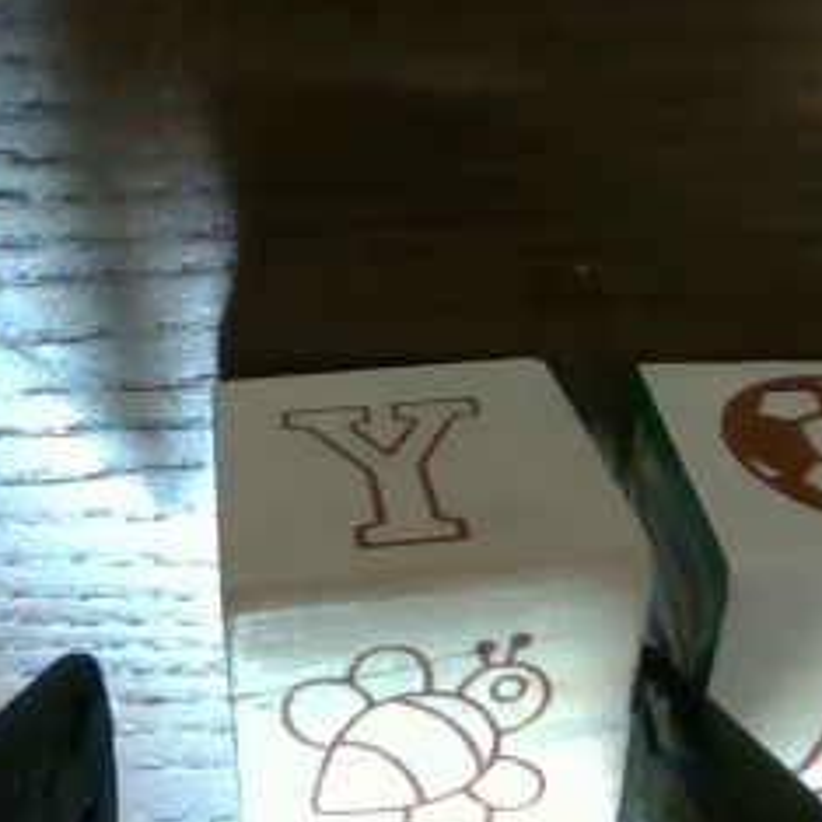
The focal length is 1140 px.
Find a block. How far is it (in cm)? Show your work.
Pixel: (431, 540)
Endpoints: (229, 629), (644, 593)
Span in pixels = √((644 − 229)² + (629 − 593)²) = 417 px
Physical span ≈ 2.9 cm
Distance from the camera = focal length × physical span ÷ span in pixels = 1140 × 2.9 ÷ 417 = 7.9 cm
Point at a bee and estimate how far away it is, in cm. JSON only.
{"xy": [407, 739], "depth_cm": 8.5}
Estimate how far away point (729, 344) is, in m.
0.11
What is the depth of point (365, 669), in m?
0.08
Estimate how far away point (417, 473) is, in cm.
8.8
